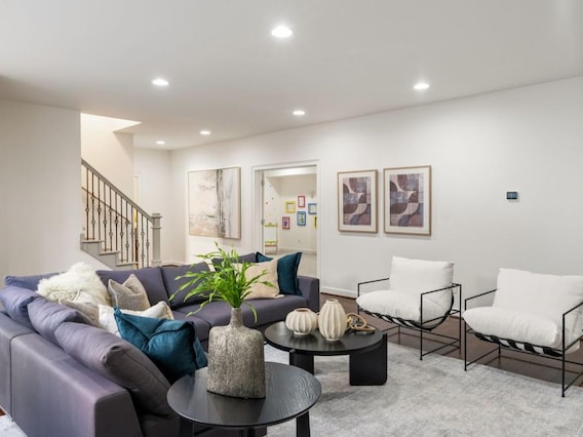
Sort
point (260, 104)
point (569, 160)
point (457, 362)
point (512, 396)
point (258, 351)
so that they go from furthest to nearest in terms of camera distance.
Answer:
point (260, 104) → point (569, 160) → point (457, 362) → point (512, 396) → point (258, 351)

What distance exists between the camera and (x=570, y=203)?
14.6 feet

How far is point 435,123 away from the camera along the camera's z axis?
5.44 m

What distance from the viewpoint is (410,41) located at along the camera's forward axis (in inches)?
135

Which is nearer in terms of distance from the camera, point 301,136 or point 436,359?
point 436,359

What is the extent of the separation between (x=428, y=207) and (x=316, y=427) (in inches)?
141

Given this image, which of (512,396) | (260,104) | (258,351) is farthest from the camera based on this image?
(260,104)

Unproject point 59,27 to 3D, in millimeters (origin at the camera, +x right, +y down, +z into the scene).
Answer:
(-1702, -1401, 3117)

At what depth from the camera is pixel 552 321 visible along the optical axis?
3.25 metres

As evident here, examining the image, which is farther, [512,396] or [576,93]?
[576,93]

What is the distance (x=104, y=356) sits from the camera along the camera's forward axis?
173cm

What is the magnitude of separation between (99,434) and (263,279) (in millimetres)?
2780

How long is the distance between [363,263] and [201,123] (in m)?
3.31

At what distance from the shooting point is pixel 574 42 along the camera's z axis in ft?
11.4

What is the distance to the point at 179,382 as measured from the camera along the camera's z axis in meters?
1.90

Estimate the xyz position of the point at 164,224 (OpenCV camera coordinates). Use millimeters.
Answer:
(-2898, 128, 9753)

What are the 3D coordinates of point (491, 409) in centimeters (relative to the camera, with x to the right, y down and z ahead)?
(133, 127, 286)

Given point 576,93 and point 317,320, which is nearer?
point 317,320

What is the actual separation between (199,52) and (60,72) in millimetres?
1564

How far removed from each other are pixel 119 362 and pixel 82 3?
2.32m

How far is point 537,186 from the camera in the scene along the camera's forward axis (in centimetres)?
465

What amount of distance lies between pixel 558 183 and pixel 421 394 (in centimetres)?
286

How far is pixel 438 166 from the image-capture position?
17.8 feet
